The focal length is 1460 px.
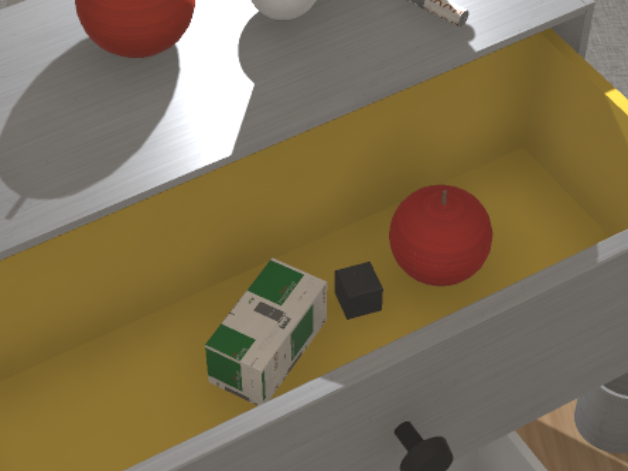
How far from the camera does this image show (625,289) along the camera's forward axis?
2.513 ft

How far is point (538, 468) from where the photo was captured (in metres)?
1.14

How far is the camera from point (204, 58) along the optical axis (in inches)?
32.39

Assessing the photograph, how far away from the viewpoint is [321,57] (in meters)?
0.82

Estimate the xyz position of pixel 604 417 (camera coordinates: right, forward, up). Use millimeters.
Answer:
(244, 1241, -154)

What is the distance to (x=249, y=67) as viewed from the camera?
0.82 m

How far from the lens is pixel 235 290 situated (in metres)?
0.88

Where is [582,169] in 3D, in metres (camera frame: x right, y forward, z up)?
(0.163, 0.901, 0.041)

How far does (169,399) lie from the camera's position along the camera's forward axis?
2.702 feet

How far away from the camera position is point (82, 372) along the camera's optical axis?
83.6 cm

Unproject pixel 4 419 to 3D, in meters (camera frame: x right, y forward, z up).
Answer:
(-0.175, 0.814, -0.104)

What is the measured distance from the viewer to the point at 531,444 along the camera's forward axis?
4.191ft
